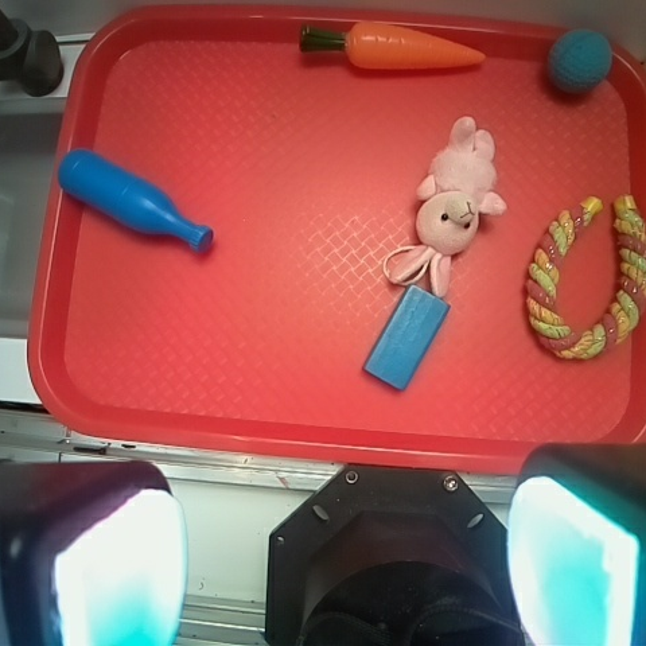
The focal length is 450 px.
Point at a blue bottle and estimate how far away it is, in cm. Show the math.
Location: (115, 191)
Opposite edges: (61, 163), (210, 243)
Apparent span = sqrt((210 - 61)^2 + (243 - 163)^2) = 169 px
Real span ≈ 12.5 cm
Distance = focal length * real span / apparent span = 450 * 12.5 / 169 = 33.3 cm
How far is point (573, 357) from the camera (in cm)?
31.3
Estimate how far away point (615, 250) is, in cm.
32.6
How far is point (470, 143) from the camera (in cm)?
31.8
